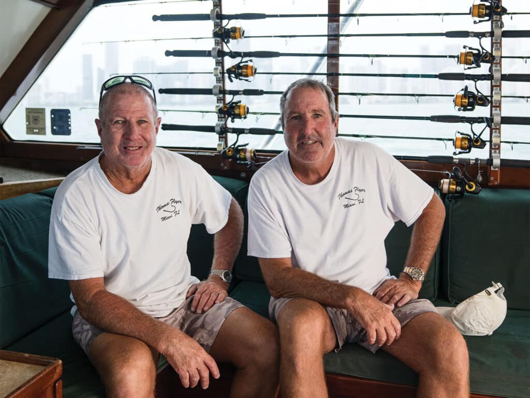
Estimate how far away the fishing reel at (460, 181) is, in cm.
262.3
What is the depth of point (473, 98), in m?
2.711
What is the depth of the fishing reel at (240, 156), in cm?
307.4
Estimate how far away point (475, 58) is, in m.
2.705
